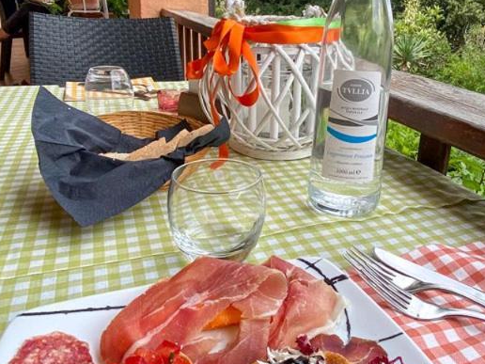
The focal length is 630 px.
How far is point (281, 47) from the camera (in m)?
0.677
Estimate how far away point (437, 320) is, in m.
0.456
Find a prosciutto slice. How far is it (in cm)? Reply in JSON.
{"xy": [225, 315], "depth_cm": 41.6}
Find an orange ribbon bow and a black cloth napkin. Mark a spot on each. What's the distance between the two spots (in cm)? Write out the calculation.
Orange ribbon bow: at (241, 49), depth ≈ 65.1 cm
Black cloth napkin: at (97, 172), depth ≈ 60.8 cm
Difference across the image ≈ 18.3 cm
Depth difference = 65.1 - 60.8 = 4.3 cm
Distance = √(difference across the image² + depth difference²) = √(18.3² + 4.3²) = 18.8 cm
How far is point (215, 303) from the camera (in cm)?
42.0
